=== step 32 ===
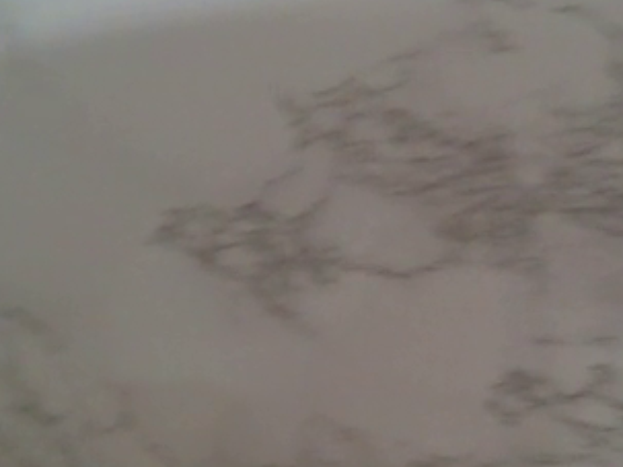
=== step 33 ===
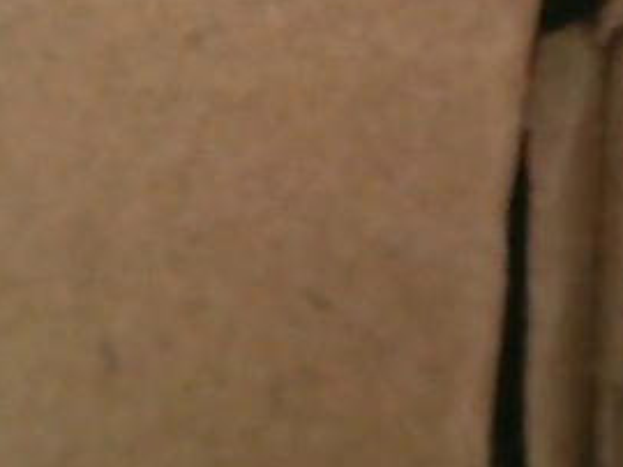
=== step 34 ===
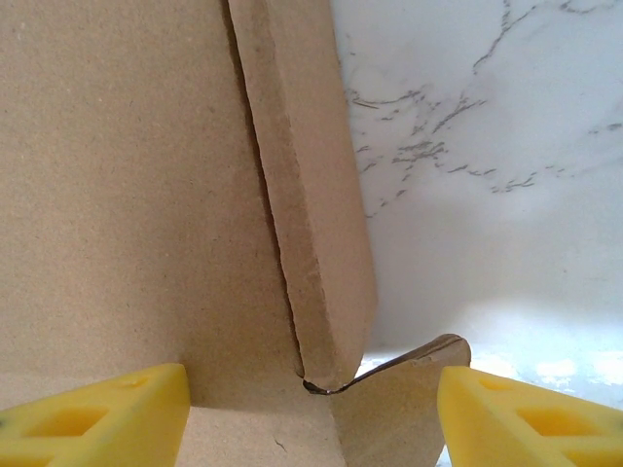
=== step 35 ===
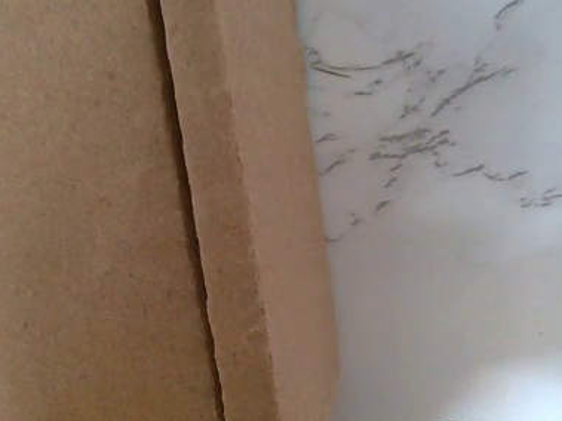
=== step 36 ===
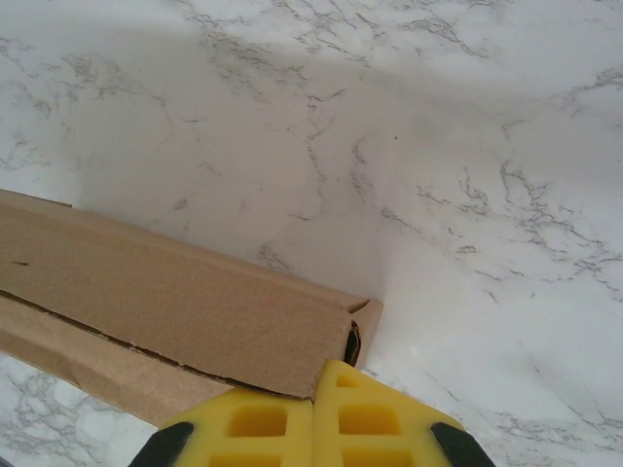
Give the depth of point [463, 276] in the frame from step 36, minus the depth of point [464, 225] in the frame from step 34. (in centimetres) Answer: 14.5
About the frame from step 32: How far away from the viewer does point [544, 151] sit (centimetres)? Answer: 17.8
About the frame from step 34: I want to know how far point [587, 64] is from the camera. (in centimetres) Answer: 9.2
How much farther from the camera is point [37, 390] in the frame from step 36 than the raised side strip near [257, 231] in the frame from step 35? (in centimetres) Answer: 25.7
